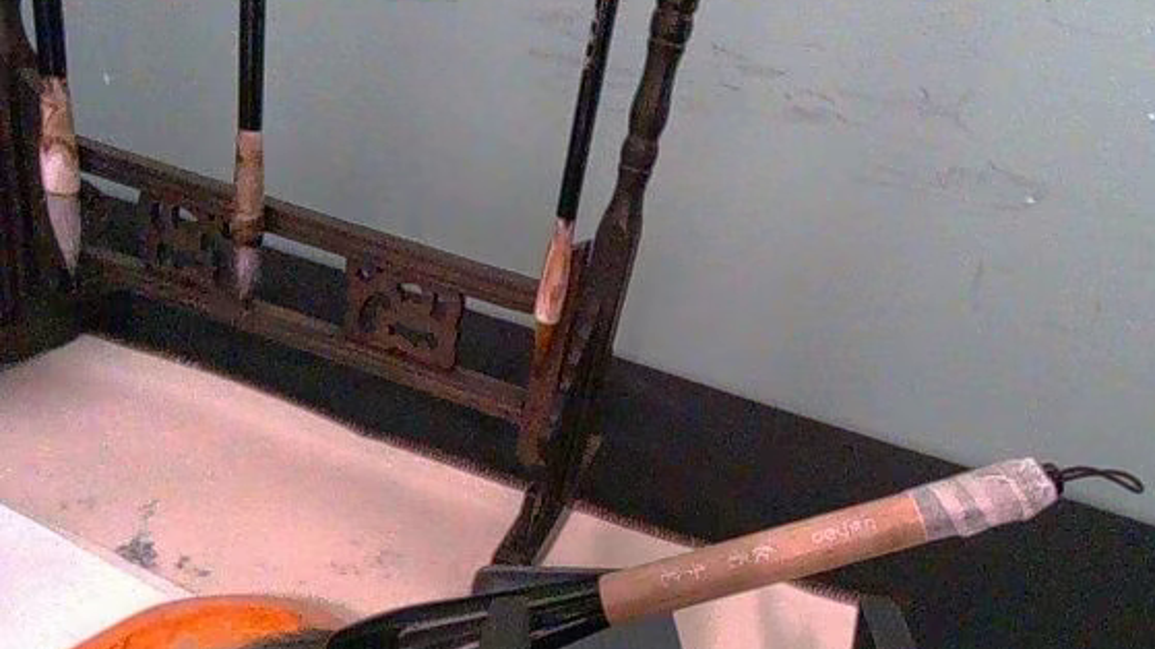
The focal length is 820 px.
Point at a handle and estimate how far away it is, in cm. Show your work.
Location: (984, 499)
Edges: (603, 606), (1052, 479)
Apparent size = √((1052 − 603)² + (606 − 479)²) = 467 px
Actual size ≈ 11.3 cm
Distance = focal length × actual size ÷ apparent size = 820 × 11.3 ÷ 467 = 19.8 cm
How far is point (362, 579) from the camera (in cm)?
29.5
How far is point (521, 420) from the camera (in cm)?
31.7
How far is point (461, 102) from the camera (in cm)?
46.0
